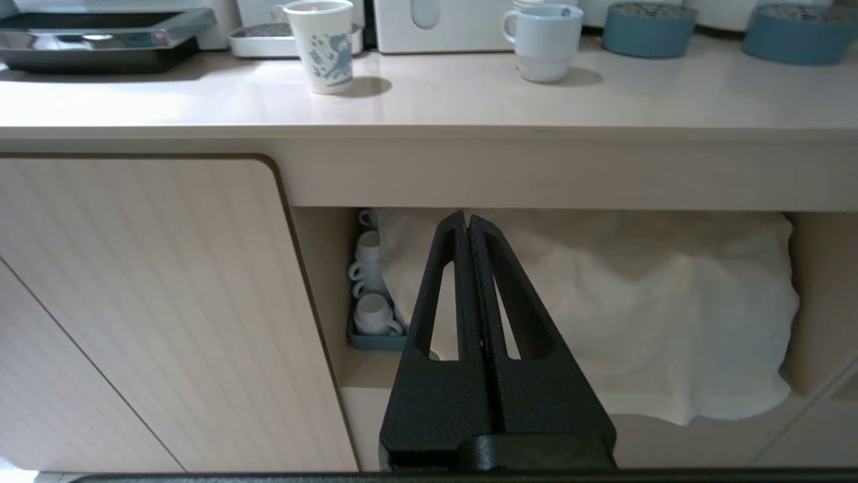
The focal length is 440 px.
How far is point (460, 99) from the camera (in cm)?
50.2
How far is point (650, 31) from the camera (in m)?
0.596
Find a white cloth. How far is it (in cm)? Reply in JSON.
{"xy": [665, 290], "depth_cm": 71.5}
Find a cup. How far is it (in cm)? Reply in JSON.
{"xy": [546, 37], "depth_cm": 50.0}
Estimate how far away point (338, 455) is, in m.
0.914
